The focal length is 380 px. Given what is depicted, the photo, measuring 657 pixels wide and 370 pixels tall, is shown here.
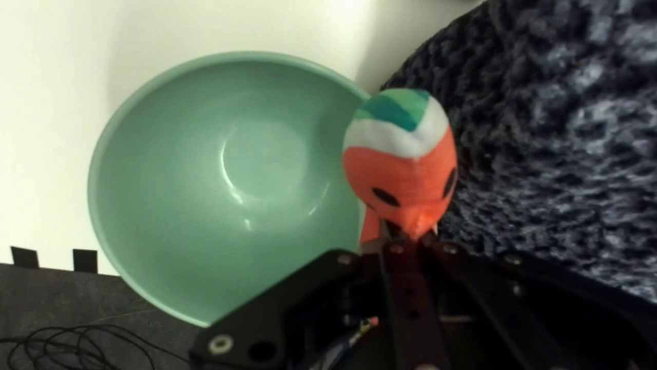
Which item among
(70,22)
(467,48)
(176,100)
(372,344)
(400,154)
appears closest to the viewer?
(372,344)

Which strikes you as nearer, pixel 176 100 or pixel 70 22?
pixel 176 100

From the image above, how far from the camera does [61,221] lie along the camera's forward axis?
280mm

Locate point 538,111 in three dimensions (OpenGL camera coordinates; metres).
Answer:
(0.070, 0.025, -0.127)

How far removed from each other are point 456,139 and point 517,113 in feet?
0.112

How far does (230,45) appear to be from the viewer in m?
0.237

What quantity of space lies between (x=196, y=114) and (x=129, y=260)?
90 mm

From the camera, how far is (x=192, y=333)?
1336mm

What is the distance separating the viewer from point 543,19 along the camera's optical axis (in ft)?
0.392

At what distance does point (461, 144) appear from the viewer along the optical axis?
0.162 meters

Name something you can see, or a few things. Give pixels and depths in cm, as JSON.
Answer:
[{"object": "dark floor", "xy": [46, 298], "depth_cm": 118.4}]

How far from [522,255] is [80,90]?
0.263 meters

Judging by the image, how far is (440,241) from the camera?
5.22 inches

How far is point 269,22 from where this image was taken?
233 millimetres

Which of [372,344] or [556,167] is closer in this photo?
[372,344]

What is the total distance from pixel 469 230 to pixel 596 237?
0.067 meters

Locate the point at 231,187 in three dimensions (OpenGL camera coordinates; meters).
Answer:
(-0.069, -0.001, -0.265)

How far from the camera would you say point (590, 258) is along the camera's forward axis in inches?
6.81
